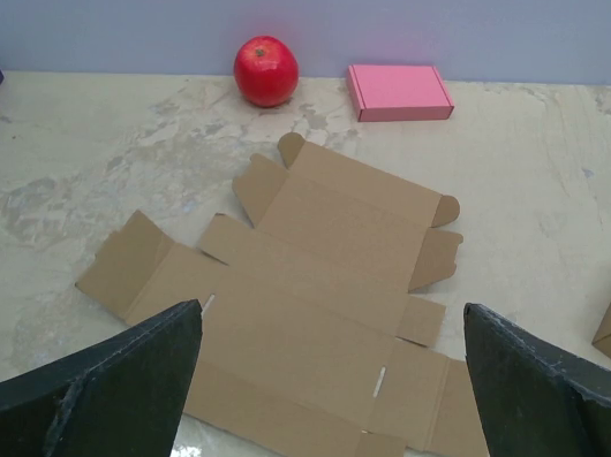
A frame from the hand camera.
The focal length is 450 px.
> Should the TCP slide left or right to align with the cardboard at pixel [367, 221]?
right
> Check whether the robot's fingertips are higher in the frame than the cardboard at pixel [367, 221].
no
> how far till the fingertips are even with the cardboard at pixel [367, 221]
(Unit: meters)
0.267m
